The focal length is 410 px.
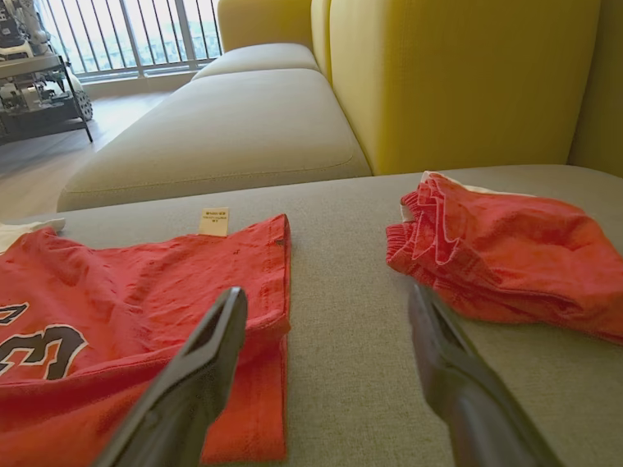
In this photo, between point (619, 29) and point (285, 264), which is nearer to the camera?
point (285, 264)

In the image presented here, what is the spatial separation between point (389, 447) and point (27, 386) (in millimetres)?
202

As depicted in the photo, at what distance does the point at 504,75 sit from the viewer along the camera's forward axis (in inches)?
23.60

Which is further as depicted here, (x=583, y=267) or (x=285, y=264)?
(x=285, y=264)

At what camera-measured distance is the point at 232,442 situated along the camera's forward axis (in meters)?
0.198

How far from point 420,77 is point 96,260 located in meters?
0.506

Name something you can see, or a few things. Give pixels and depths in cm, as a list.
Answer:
- garment (41, 346): 27.5 cm

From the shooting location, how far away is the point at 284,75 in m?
1.446

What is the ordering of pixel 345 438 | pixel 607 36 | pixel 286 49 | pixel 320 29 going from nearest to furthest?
pixel 345 438 < pixel 607 36 < pixel 320 29 < pixel 286 49

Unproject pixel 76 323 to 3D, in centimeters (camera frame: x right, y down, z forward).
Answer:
(-16.7, 6.4, 28.6)

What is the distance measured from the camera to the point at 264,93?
1.161m

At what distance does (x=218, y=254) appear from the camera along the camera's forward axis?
1.157 feet

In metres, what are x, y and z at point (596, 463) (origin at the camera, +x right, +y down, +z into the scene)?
(0.138, 0.111, 0.182)

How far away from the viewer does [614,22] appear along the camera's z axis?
0.552 meters

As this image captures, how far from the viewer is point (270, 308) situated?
11.21 inches

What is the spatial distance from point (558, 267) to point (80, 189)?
0.733 m

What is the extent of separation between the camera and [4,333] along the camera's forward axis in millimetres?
291

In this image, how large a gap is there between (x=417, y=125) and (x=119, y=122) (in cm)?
265.3
